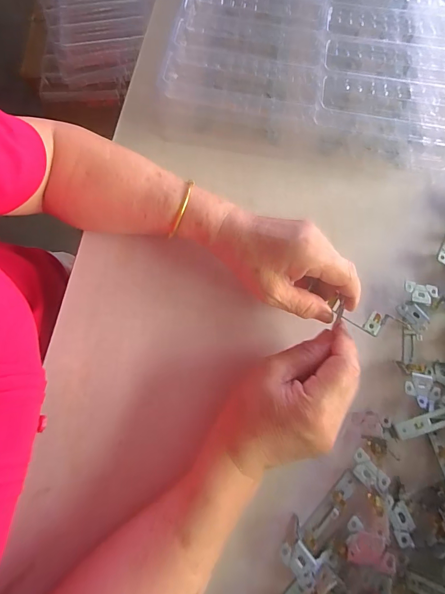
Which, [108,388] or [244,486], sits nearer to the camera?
[244,486]

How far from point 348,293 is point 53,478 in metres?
0.308

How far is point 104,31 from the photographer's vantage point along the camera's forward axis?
22.91 inches

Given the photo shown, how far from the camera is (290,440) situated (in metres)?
0.291

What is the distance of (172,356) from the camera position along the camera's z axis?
365 mm

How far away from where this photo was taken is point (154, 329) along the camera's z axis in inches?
14.67

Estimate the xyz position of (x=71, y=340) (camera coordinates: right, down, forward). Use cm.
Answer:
(-15.2, 3.3, 36.8)

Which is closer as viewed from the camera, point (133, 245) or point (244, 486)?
point (244, 486)

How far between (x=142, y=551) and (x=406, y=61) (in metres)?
0.536

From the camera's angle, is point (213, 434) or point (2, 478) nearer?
point (2, 478)

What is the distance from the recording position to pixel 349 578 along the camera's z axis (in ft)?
1.114

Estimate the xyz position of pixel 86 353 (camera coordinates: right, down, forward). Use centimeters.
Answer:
(-13.6, 4.6, 36.8)

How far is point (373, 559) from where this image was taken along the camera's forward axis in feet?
0.997

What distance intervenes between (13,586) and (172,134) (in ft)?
1.450

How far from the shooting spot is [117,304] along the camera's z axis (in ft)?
1.230

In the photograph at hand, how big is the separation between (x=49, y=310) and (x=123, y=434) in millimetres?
159

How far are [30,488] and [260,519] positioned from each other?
0.204 metres

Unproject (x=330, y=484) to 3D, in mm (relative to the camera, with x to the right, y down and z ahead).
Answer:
(97, 155, 361)

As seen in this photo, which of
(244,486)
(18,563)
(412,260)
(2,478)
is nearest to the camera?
(2,478)

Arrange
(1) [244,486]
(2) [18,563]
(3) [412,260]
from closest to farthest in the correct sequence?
(1) [244,486], (2) [18,563], (3) [412,260]

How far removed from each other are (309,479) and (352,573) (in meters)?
0.065

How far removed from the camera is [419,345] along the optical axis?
37.8cm

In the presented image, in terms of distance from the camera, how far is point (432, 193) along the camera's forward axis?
397mm
